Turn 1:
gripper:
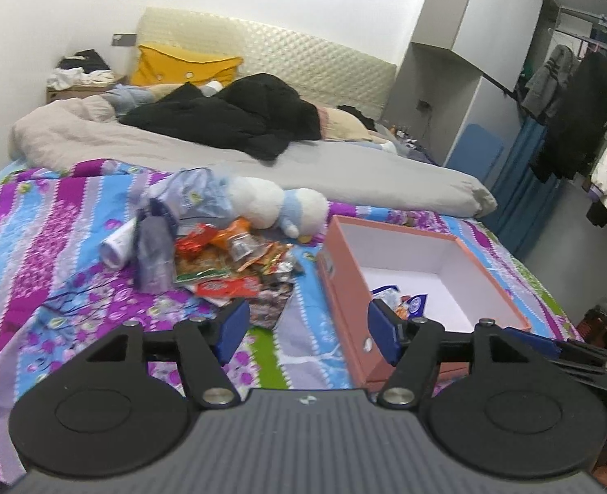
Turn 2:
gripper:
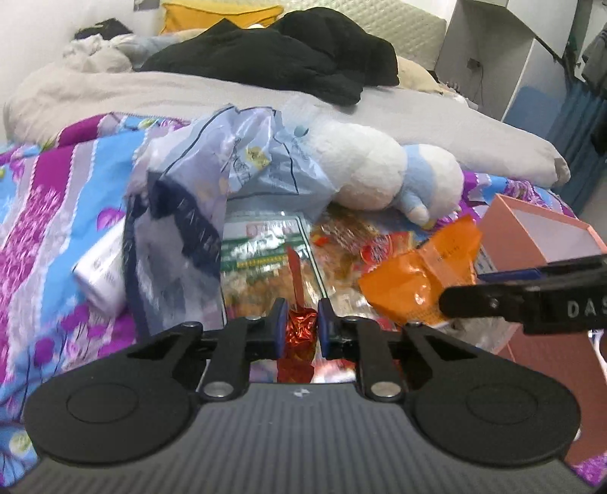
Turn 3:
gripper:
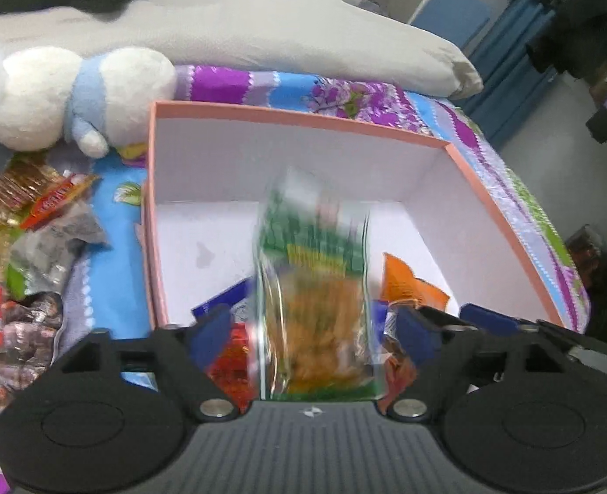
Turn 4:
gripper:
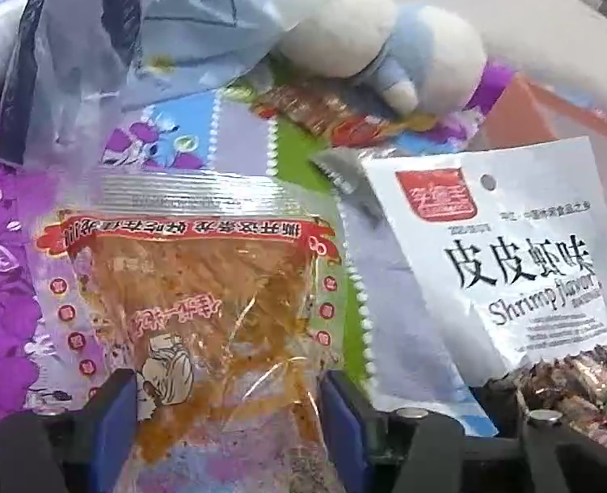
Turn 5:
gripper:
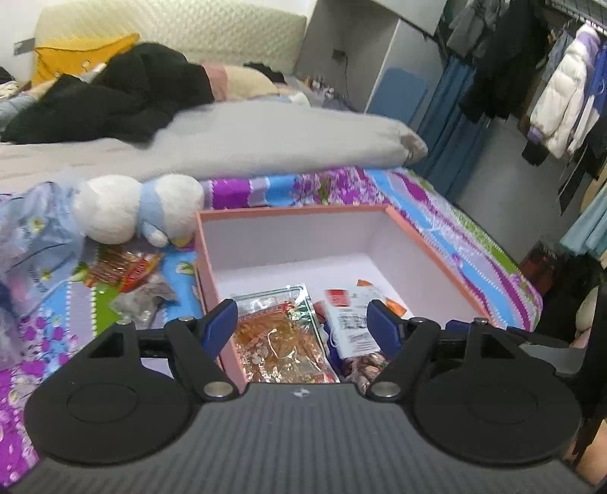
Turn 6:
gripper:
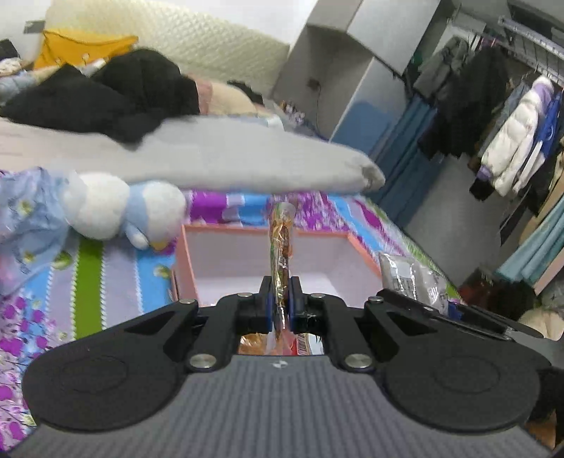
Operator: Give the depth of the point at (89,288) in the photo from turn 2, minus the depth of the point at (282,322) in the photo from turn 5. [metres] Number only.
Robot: -0.154
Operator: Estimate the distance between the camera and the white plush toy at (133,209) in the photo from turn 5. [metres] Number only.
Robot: 0.366
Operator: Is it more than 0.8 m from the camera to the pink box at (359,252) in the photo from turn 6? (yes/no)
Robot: No.
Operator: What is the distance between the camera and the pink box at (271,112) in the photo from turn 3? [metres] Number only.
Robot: 0.249
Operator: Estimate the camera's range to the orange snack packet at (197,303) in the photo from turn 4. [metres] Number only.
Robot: 0.164
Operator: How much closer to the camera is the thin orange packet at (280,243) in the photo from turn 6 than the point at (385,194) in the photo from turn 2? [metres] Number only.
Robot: 0.167
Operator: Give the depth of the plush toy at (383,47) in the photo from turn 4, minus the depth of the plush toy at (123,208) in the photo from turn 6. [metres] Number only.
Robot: 0.138
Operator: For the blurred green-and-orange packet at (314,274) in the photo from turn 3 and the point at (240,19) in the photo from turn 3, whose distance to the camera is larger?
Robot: point at (240,19) in the photo from turn 3
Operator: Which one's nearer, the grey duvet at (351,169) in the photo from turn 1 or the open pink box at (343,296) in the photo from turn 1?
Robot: open pink box
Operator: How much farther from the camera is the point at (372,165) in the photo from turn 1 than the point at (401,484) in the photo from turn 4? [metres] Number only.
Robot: 0.971
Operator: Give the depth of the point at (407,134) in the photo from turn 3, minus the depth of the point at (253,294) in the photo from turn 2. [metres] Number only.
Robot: 0.086
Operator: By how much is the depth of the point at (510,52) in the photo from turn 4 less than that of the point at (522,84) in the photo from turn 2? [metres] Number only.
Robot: 0.557
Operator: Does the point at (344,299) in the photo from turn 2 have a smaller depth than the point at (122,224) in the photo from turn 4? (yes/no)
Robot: No.
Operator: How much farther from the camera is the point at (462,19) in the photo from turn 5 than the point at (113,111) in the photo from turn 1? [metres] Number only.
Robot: 0.164
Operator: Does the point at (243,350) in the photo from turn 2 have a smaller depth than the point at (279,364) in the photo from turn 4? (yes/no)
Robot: Yes.
